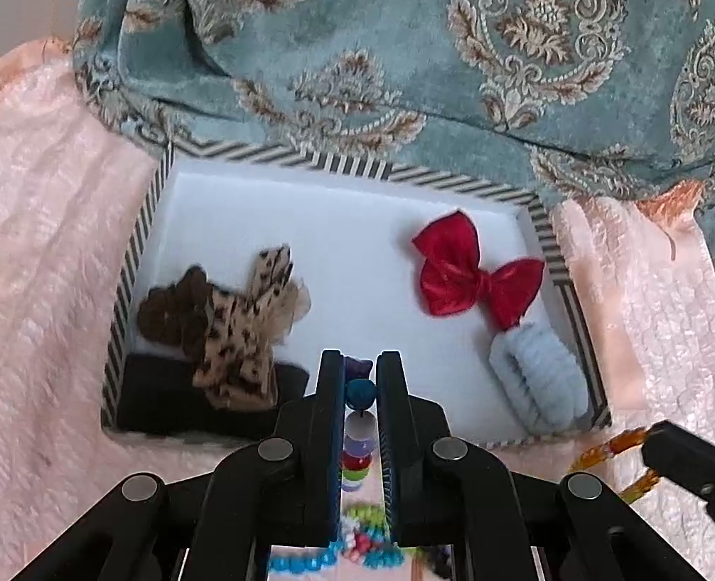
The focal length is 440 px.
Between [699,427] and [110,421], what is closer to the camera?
[110,421]

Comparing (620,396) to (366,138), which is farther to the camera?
(366,138)

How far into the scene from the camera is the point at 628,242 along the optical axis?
409mm

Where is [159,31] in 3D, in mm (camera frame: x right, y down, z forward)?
(-187, -239, 328)

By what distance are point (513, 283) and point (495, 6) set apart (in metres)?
0.28

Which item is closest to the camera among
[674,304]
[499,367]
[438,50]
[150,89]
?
[499,367]

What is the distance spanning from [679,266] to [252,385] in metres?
0.52

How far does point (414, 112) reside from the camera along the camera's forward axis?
0.42 meters

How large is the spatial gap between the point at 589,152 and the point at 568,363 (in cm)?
30.3

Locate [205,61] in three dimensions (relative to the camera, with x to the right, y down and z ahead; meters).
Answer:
(-0.157, -0.233, 0.388)

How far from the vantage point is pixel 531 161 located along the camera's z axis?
0.45m

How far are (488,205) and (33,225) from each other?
40.1cm

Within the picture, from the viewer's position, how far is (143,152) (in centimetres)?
34.1

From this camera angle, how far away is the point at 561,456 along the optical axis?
286mm

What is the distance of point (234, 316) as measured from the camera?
0.20 m

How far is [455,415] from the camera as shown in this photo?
0.29m

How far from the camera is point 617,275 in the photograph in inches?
15.61

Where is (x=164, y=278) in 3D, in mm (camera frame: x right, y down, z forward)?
(-133, -7, 283)

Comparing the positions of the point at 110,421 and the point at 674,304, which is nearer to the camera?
the point at 110,421

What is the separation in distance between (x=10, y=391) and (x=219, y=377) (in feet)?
0.45

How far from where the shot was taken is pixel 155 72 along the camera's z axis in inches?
13.97

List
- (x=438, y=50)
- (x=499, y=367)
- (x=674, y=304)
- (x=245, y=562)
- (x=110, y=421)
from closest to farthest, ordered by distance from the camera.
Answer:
(x=245, y=562), (x=110, y=421), (x=499, y=367), (x=438, y=50), (x=674, y=304)

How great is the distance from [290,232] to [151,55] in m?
0.23
